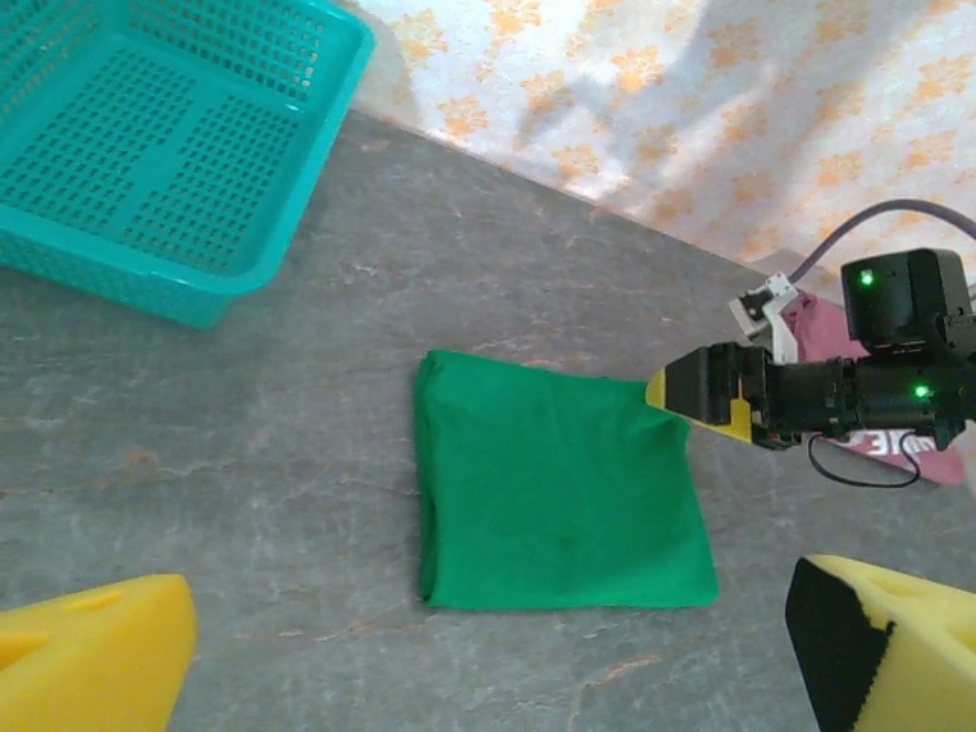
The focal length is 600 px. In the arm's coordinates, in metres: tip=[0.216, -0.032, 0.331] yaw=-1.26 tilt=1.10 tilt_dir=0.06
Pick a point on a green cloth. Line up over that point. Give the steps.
Green cloth: at (560, 504)
Where the gripper would land: (242, 714)
Offset right in the image ≈ 0.215 m
Offset up in the image ≈ 0.156 m
Image right, in the arm's axes = (cos(yaw), sin(yaw)) = (cos(-1.26), sin(-1.26)) = (0.306, -0.952)
Image up, in the arm's axes = (-sin(yaw), cos(yaw)) = (0.952, 0.306)
Move = offset right × image right + offset up × image up = 0.215 × (0.306, -0.952) + 0.156 × (0.952, 0.306) = (0.214, -0.157) m
Goal = tip + move = (0.216, -0.032) + (0.214, -0.157) = (0.430, -0.189) m
Distance to move = √(0.214² + (-0.157)²) = 0.265 m
Already lined up (within 0.02 m)? 0.265 ≥ 0.02, so no
